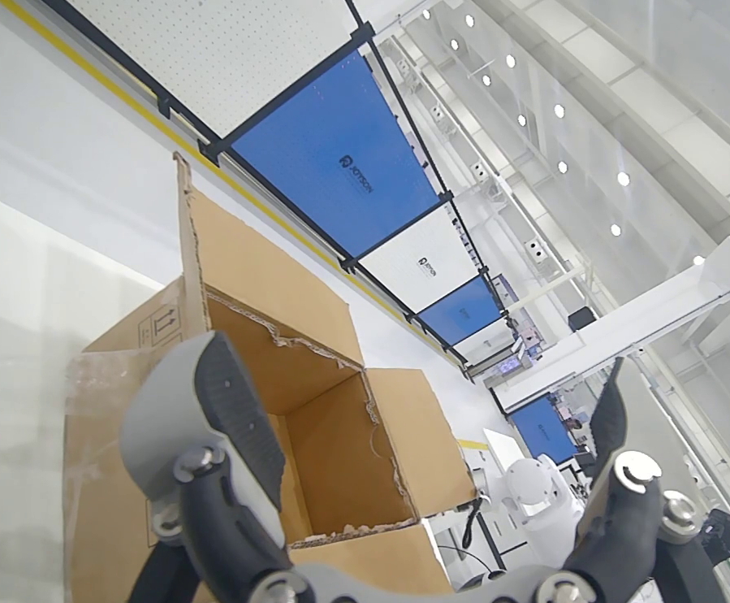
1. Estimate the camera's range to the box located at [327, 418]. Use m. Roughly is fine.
0.59 m
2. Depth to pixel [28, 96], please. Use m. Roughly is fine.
1.53 m
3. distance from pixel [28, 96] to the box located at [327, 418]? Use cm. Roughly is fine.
172 cm
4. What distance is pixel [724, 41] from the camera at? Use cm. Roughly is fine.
402 cm
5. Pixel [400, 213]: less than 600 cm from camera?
Yes
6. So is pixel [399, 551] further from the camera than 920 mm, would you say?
No
